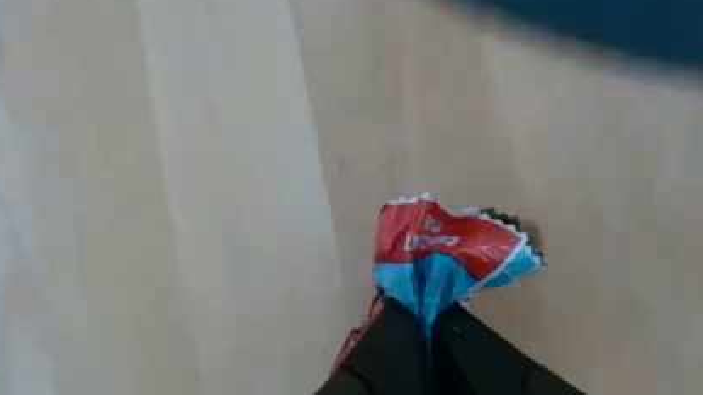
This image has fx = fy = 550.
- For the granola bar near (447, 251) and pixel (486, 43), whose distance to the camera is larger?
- Pixel (486, 43)
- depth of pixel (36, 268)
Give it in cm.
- ~16.0 cm
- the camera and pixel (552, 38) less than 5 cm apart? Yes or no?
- No
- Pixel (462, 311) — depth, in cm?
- ~9.7 cm
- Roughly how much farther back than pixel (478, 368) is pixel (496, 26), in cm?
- ~5.9 cm
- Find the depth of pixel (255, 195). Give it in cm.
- ~14.5 cm
